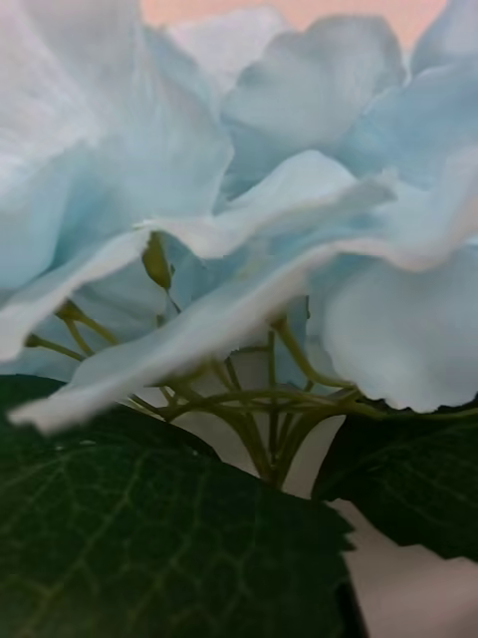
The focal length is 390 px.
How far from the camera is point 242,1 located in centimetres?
14.4

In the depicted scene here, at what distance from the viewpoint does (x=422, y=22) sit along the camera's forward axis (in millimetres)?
150
